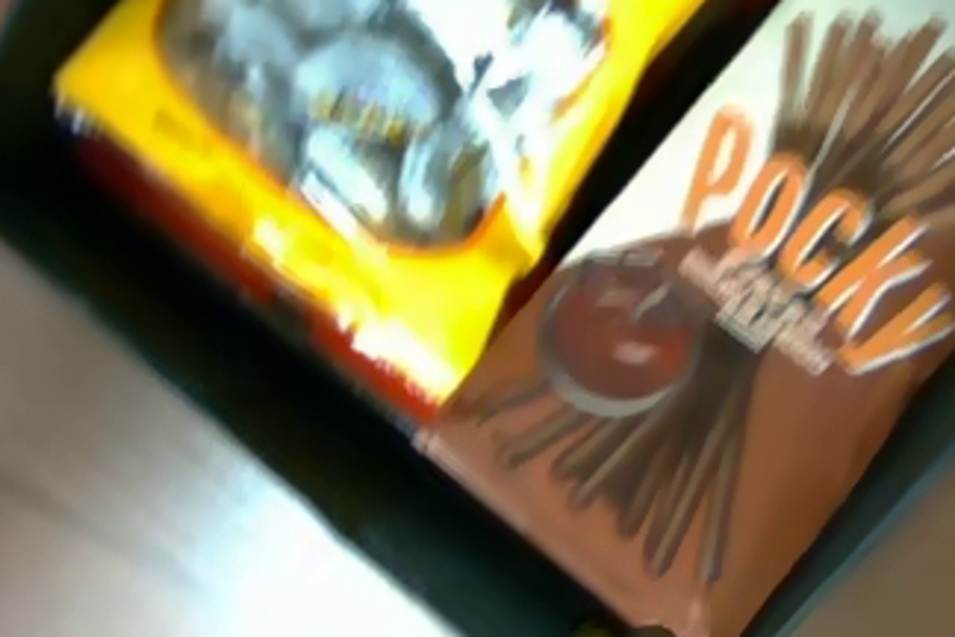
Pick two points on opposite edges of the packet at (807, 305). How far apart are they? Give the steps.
Physical span ≈ 7.4 cm
Edges: (639, 175), (915, 390)
Apparent span = √((915 - 639)² + (390 - 175)²) = 350 px
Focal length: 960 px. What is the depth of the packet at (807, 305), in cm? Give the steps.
Distance from the camera = focal length × physical span / apparent span = 960 × 7.4 / 350 = 20.3 cm
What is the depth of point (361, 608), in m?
0.290
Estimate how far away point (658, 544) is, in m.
0.211
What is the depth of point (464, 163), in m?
0.196
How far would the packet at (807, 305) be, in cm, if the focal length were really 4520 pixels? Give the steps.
Distance from the camera = focal length × physical span / apparent span = 4520 × 7.4 / 350 = 95.6 cm
